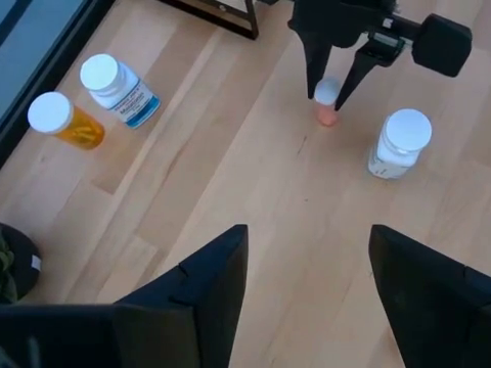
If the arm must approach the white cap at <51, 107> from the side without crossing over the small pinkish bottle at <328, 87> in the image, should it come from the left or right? left
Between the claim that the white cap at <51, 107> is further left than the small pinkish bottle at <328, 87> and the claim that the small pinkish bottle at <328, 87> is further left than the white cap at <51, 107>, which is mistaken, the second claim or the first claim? the second claim
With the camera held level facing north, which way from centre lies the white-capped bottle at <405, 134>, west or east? east
